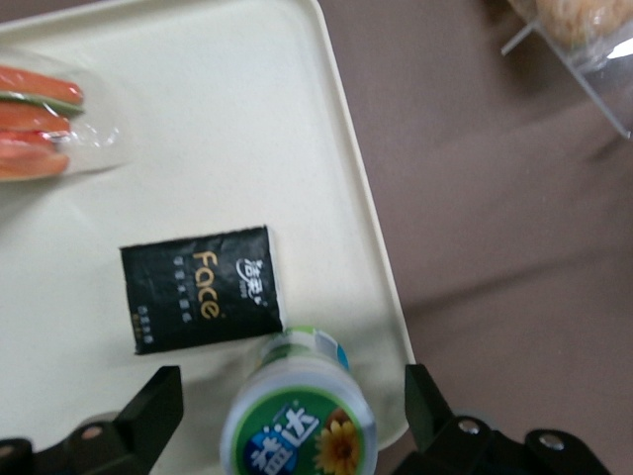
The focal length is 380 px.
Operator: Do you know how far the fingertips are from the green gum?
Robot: Approximately 27 millimeters.
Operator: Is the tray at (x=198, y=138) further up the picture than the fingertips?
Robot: Yes.
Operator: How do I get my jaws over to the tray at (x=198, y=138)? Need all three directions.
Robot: Left: 59 millimeters, then up: 101 millimeters, then forward: 70 millimeters.
